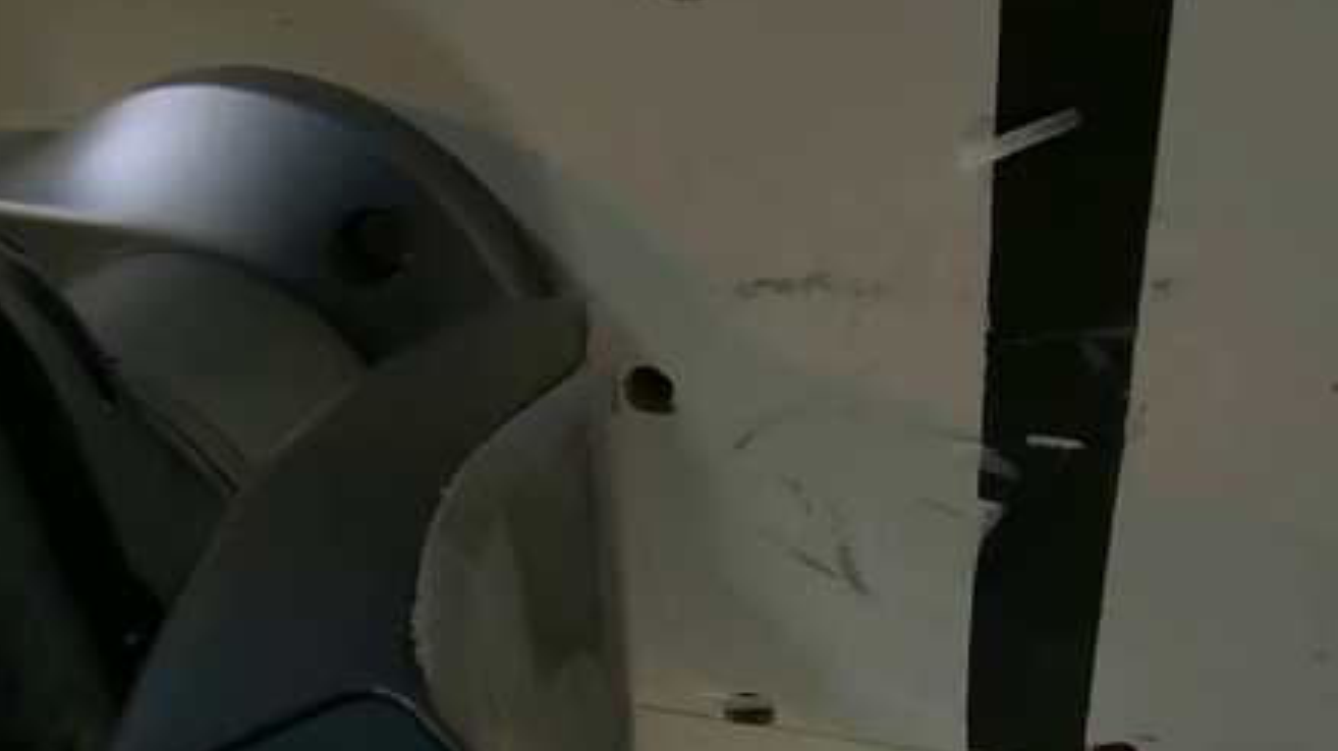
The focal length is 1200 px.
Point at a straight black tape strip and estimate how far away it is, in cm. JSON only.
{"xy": [1070, 303], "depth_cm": 16.9}
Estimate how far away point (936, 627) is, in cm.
20.6
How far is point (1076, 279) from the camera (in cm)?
16.7
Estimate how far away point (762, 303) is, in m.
0.18
